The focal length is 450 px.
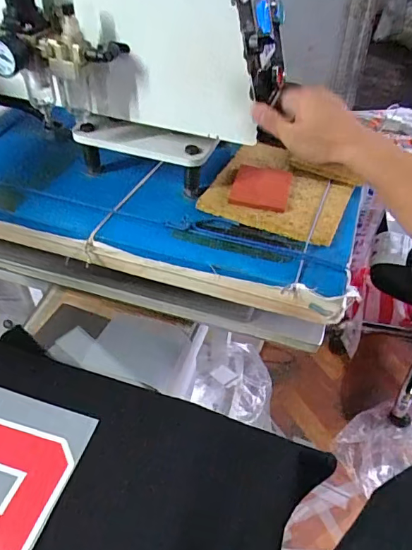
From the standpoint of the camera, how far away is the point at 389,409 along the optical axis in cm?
154.8

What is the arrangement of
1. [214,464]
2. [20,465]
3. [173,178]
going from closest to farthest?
[20,465] < [214,464] < [173,178]

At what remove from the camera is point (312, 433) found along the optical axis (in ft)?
5.257

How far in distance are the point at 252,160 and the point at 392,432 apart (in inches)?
47.22

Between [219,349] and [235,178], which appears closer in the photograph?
[235,178]

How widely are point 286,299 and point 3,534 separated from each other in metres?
0.380

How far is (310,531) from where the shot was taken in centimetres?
130.1

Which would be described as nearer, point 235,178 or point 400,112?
point 235,178

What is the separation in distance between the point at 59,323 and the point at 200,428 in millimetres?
348

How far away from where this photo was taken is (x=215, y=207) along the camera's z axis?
61.8 cm

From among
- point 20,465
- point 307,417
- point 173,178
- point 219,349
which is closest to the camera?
point 20,465

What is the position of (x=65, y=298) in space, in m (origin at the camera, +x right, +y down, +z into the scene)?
(-0.244, 0.041, 0.804)

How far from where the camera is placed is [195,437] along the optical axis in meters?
0.555

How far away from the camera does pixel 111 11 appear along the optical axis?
509 millimetres

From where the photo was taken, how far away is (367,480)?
1400 millimetres

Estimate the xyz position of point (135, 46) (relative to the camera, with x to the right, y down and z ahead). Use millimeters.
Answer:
(-81, -261, 528)

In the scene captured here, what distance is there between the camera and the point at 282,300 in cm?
54.2

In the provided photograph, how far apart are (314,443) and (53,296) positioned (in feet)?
3.776

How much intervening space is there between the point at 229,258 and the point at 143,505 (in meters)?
0.310

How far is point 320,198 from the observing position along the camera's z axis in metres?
0.651

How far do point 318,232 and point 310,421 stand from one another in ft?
3.978

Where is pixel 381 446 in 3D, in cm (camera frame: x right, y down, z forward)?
(57.9, 56.6, 146.7)

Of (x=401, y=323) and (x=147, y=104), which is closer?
(x=147, y=104)
